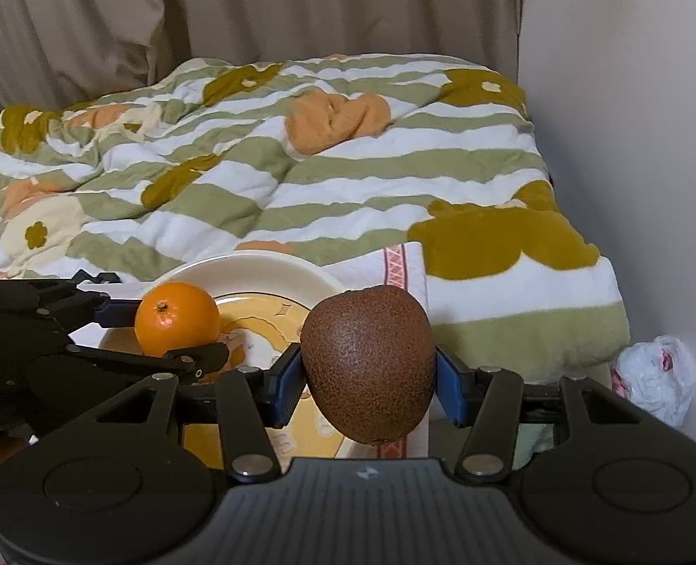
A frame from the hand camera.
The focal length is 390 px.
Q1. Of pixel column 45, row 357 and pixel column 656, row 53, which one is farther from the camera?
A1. pixel column 656, row 53

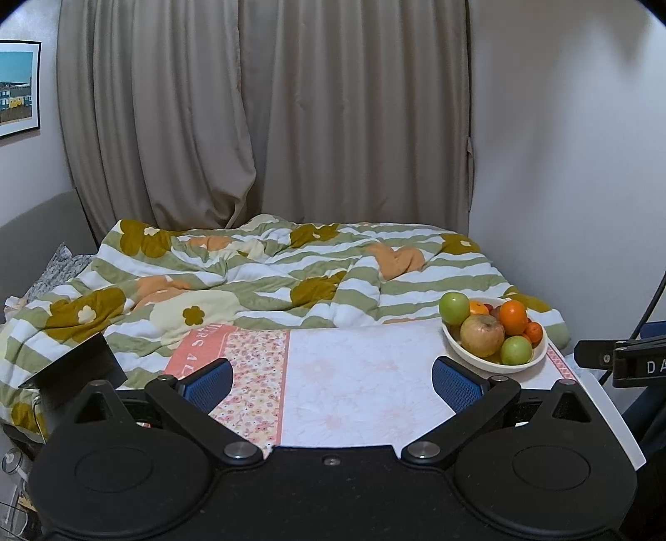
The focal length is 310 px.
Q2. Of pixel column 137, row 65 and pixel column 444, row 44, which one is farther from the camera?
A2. pixel column 444, row 44

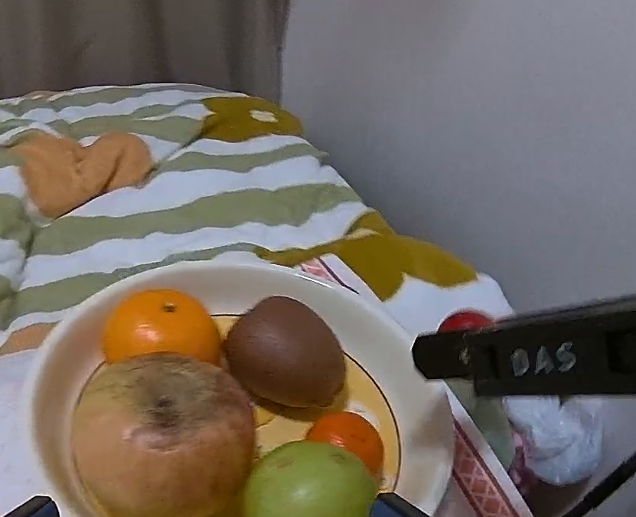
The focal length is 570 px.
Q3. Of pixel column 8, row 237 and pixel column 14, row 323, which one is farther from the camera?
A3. pixel column 8, row 237

